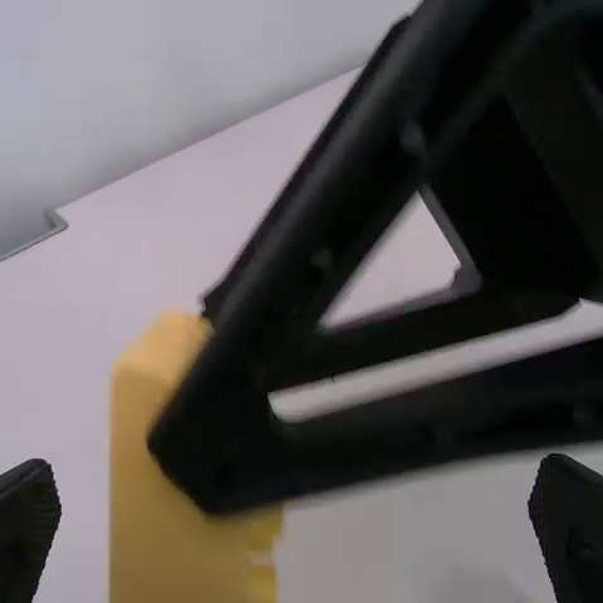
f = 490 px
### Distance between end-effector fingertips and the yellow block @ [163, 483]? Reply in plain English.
The gap from the gripper tips to the yellow block @ [163, 483] is around 37 mm.

